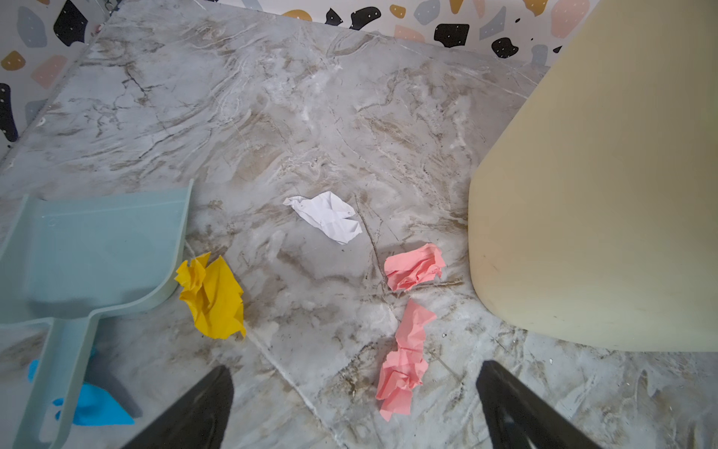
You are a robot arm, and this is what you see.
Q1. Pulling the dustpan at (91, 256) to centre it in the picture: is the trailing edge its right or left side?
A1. Left

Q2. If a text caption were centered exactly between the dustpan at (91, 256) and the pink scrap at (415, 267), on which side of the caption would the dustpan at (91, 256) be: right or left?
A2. Left

